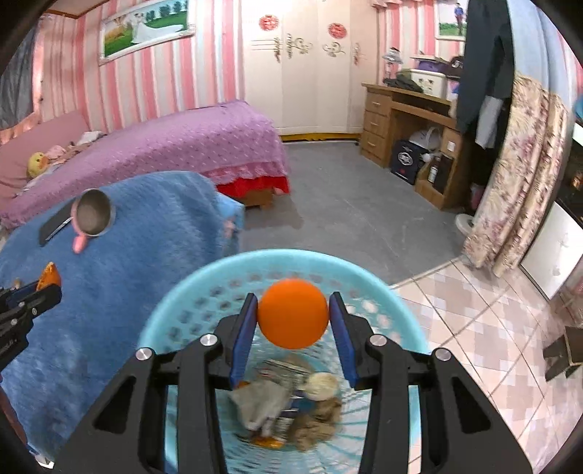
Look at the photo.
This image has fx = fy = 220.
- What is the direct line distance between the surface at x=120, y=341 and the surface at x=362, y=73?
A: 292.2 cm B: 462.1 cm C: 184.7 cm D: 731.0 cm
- A
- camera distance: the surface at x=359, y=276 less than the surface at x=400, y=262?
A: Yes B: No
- A
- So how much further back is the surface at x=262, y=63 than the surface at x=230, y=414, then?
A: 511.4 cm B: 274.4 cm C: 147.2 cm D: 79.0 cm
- C
